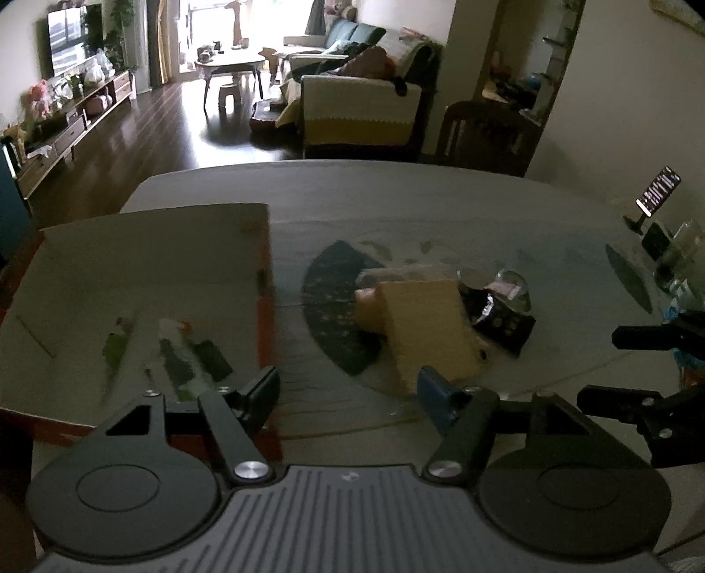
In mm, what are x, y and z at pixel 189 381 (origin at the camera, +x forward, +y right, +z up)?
(225, -122, -67)

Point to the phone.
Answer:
[658, 192]

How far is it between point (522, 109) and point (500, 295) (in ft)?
10.64

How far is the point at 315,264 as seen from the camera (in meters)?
0.40

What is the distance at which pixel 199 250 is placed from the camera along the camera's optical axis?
31.5 cm

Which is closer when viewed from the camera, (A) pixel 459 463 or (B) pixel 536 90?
(A) pixel 459 463

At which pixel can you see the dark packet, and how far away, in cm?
(502, 324), 34.1 cm

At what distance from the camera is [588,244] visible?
527 millimetres

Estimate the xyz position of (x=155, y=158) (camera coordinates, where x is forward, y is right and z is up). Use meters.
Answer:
(1.969, -1.421, 0.996)

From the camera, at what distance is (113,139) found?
217.3 cm

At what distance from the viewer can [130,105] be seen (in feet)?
9.16

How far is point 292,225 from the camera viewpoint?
0.44 meters

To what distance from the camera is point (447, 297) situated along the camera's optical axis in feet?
0.99

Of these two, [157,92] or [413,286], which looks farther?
[157,92]

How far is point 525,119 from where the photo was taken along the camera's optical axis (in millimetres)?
1018

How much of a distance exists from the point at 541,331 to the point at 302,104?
1760 mm

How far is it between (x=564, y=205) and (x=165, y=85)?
480.3cm

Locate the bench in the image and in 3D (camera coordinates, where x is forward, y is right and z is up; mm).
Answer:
[396,207], at (495, 72, 134)

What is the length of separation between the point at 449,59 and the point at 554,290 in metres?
1.87

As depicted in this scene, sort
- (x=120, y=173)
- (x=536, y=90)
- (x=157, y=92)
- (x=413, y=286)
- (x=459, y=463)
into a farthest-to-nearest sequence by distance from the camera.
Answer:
(x=157, y=92) → (x=536, y=90) → (x=120, y=173) → (x=413, y=286) → (x=459, y=463)
